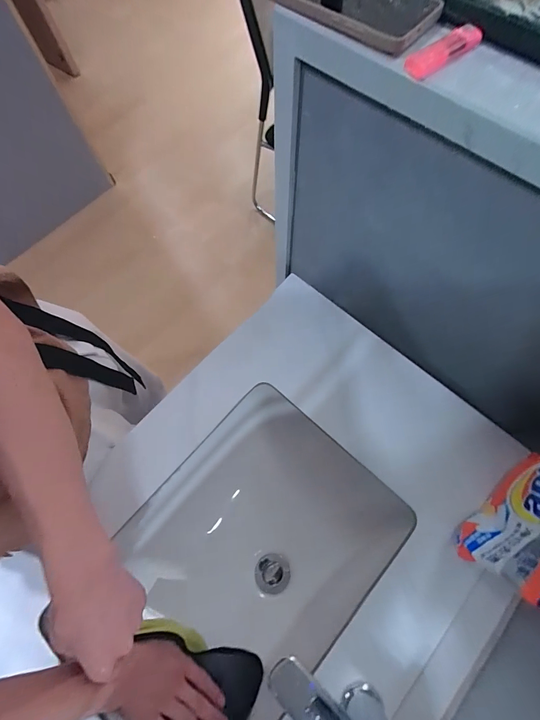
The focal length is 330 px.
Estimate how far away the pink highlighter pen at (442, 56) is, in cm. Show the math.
Edge pixels: (405, 73), (481, 30)
Actual size across the line of sight ~ 8.2 cm
Apparent size = sqrt((481 - 405)**2 + (73 - 30)**2) = 87 px
Distance from the camera = focal length * actual size / apparent size = 330 * 8.2 / 87 = 31.1 cm
